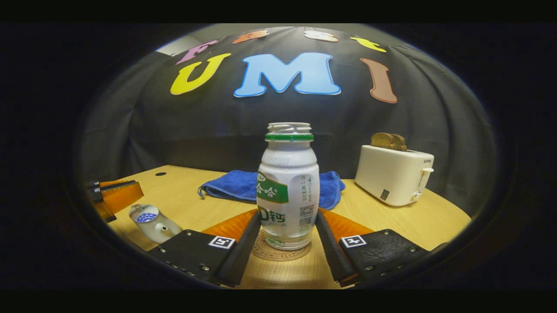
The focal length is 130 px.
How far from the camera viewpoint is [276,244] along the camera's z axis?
0.418 ft

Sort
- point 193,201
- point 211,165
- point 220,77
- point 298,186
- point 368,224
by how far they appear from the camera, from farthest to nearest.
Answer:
point 211,165 → point 220,77 → point 193,201 → point 368,224 → point 298,186

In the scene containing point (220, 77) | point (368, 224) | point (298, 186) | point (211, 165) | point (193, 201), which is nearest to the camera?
point (298, 186)

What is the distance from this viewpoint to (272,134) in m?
0.10

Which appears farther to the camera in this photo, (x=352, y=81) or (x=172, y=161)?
(x=172, y=161)

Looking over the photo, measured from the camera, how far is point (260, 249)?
13.9 centimetres

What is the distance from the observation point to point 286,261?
12.1cm

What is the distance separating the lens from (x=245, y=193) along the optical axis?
284mm

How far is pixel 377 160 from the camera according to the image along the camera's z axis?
270 millimetres

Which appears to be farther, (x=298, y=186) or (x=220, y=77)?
(x=220, y=77)

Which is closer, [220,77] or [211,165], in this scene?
[220,77]

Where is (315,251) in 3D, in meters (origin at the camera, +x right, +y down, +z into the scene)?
(0.050, 0.129, 0.136)

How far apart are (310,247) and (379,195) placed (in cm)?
24.1

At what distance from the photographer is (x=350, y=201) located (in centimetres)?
27.4

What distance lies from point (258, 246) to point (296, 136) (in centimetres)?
16.0

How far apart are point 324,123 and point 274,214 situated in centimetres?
36.7

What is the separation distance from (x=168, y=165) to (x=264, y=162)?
73.7cm

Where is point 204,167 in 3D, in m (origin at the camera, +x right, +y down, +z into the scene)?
(-0.329, 0.001, 0.518)

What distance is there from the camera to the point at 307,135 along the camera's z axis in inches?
3.83

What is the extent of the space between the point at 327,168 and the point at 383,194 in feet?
0.75

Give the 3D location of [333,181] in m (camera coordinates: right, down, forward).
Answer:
(0.154, 0.044, 0.344)

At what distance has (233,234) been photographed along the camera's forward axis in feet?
0.28

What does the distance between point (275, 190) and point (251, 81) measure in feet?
1.45
